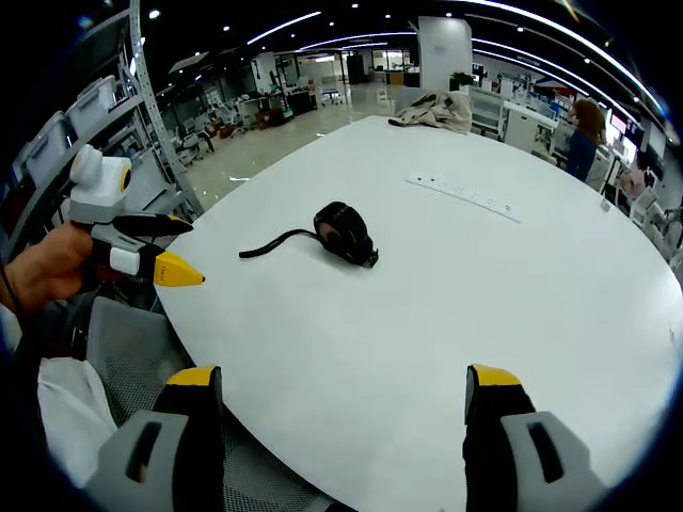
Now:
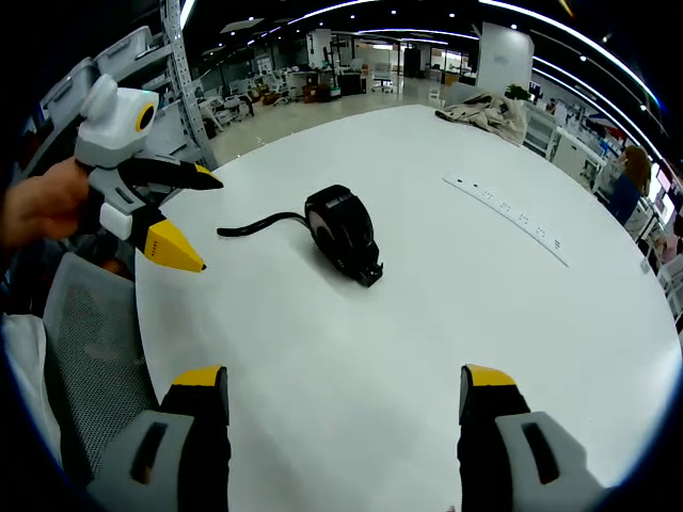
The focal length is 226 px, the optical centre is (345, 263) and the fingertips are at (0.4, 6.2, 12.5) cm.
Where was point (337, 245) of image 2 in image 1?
[344, 243]
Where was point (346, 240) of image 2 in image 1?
[351, 238]
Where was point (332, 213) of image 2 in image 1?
[338, 221]
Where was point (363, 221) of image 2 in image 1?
[359, 223]
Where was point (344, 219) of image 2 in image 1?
[347, 223]
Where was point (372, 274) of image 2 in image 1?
[371, 258]
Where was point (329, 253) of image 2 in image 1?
[337, 251]
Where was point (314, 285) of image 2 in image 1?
[330, 277]
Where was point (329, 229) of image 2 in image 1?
[338, 232]
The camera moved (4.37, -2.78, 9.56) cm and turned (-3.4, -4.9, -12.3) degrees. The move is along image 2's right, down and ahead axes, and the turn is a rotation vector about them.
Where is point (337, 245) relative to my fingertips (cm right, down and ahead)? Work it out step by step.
Match in image 1: (344, 243)
Lens distortion: small
Without the rotation = (344, 243) rotated by (3.4, 4.9, 12.3) degrees = (369, 232)
Disparity in x = 369 − 337 = 32 px
Pixels from centre = 369 − 345 = 24 px
Depth = (focal length × move right − pixels from centre × move ahead) ÷ disparity = (226 × 4.37 − 24 × 9.56) ÷ 32 = (987.62 − 229.44) ÷ 32 = 758.18 ÷ 32 = 23.7 cm
Right of the camera = (x − centre x) × depth ÷ focal length = (337 − 345) × 23.7 ÷ 226 = -0.8 cm
Down from the camera = (y − centre y) × depth ÷ focal length = (245 − 263) × 23.7 ÷ 226 = -1.9 cm
Offset = (right, down, depth) − fingertips = (-0.8, -1.9, 23.7) − (0.4, 6.2, 12.5) = (-1.2, -8.1, 11.2) cm
Between the fingers? no
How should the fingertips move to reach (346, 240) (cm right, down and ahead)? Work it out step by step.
Match in image 1: (351, 238)
Lens distortion: small
Without the rotation = (351, 238) rotated by (3.4, 4.9, 12.3) degrees = (377, 228)
Disparity in x = 377 − 346 = 31 px
Pixels from centre = 377 − 345 = 32 px
Depth = (focal length × move right − pixels from centre × move ahead) ÷ disparity = (226 × 4.37 − 32 × 9.56) ÷ 31 = (987.62 − 305.92) ÷ 31 = 681.7 ÷ 31 = 22.0 cm
Right of the camera = (x − centre x) × depth ÷ focal length = (346 − 345) × 22.0 ÷ 226 = 0.1 cm
Down from the camera = (y − centre y) × depth ÷ focal length = (240 − 263) × 22.0 ÷ 226 = -2.2 cm
Offset = (right, down, depth) − fingertips = (0.1, -2.2, 22.0) − (0.4, 6.2, 12.5) = (-0.3, -8.4, 9.5) cm
Between the fingers? no
